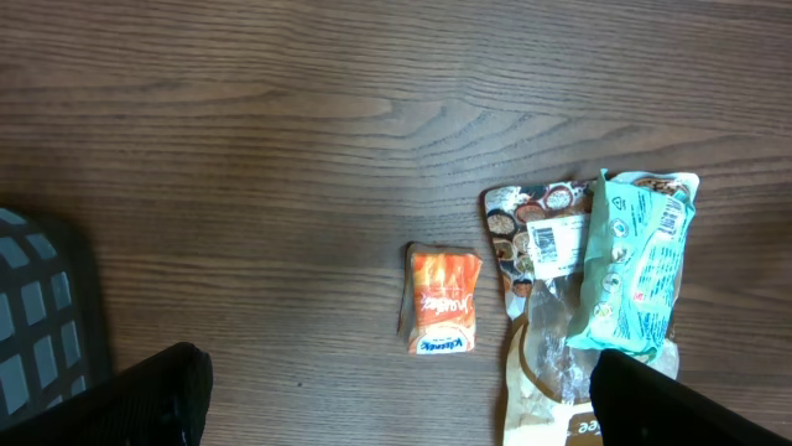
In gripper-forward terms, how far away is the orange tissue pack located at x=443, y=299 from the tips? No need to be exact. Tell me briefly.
The orange tissue pack located at x=443, y=299: 0.15 metres.
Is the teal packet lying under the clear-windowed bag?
No, the teal packet is lying on top of the bag.
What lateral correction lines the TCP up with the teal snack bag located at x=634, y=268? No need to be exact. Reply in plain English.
0.15 metres to the right to line up with the teal snack bag located at x=634, y=268.
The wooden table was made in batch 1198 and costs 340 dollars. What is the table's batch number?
The table's batch number is 1198.
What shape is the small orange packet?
Rectangular
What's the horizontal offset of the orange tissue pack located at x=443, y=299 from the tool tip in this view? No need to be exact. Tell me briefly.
Probably 0.03 metres to the right.
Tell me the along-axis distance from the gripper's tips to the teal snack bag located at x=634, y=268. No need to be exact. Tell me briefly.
Something like 0.15 metres.
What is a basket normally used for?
Holding or carrying things
